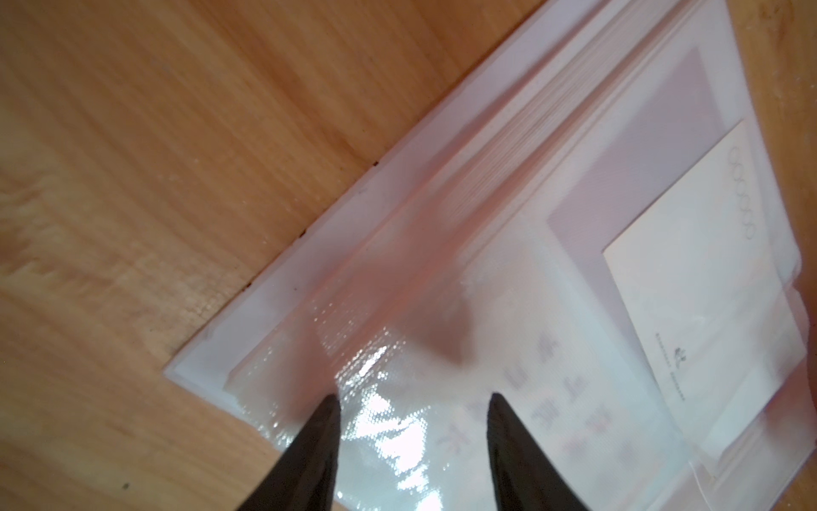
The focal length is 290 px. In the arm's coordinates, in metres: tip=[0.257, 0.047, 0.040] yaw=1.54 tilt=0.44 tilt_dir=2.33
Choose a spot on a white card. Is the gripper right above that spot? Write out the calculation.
White card: at (690, 263)
Spot straight below the gripper: (396, 380)
Error right in the image ≈ 0.139 m
Error up in the image ≈ 0.036 m
Image right, in the arm's axes = (cos(yaw), sin(yaw)) = (cos(1.54), sin(1.54)) = (0.031, 1.000)
Image up, in the arm's axes = (-sin(yaw), cos(yaw)) = (-1.000, 0.031)
Move = error right × image right + error up × image up = 0.139 × (0.031, 1.000) + 0.036 × (-1.000, 0.031) = (-0.032, 0.140) m
New position = tip + move = (0.257, 0.047) + (-0.032, 0.140) = (0.225, 0.187) m
Length of the move = √((-0.032)² + 0.140²) = 0.144 m
Lined up (within 0.02 m)? 0.144 ≥ 0.02, so no
